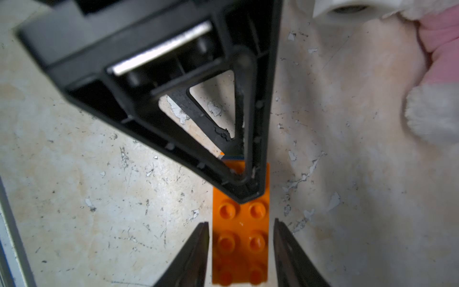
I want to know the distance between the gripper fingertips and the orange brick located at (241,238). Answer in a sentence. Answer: The orange brick located at (241,238) sits 0.4 centimetres from the gripper's fingertips.
